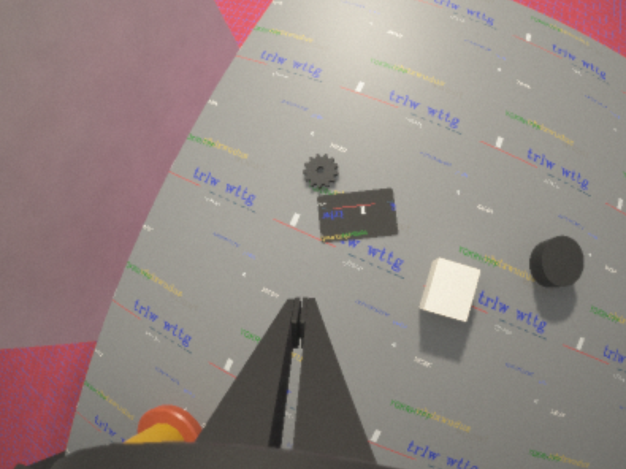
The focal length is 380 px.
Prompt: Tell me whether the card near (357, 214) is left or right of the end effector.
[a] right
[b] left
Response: [a] right

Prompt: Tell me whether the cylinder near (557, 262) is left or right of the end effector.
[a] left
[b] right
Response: [b] right

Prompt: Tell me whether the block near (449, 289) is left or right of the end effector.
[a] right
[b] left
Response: [a] right

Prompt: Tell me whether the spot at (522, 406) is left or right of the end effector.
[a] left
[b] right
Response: [b] right

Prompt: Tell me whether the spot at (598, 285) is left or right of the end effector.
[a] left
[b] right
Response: [b] right

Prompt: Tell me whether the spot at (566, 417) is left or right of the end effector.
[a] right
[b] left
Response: [a] right

